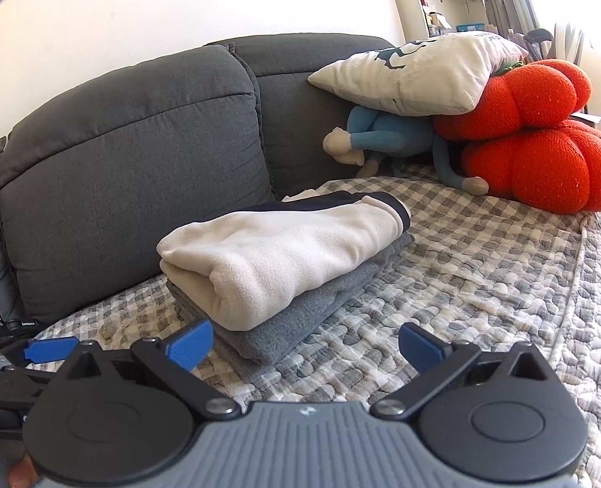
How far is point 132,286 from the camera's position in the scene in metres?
0.421

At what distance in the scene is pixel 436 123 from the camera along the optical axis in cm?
49.2

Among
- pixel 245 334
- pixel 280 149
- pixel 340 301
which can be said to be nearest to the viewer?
pixel 245 334

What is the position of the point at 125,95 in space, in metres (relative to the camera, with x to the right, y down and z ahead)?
(-0.312, -0.267, 0.398)

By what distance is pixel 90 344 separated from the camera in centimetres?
7.4

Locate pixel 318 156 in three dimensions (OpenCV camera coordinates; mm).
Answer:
(35, -176, 562)

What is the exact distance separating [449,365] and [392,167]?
0.554 metres

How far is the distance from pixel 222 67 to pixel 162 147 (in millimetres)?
211

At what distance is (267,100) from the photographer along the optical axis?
540mm

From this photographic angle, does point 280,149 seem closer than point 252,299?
No

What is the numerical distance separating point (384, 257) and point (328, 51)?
0.585m

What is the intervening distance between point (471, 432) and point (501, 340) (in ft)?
0.634

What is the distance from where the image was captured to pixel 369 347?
0.225 m

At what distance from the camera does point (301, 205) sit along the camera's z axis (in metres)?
0.317

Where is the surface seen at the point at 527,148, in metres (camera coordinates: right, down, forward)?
(0.336, -0.145, 0.316)

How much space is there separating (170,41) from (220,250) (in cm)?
72.2

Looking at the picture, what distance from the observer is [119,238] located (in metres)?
0.378

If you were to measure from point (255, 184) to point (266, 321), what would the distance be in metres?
0.324

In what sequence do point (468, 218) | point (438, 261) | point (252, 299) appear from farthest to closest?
point (468, 218), point (438, 261), point (252, 299)

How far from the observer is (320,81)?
0.548 meters

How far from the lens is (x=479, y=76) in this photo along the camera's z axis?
1.062 ft

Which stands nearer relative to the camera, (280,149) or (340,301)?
(340,301)
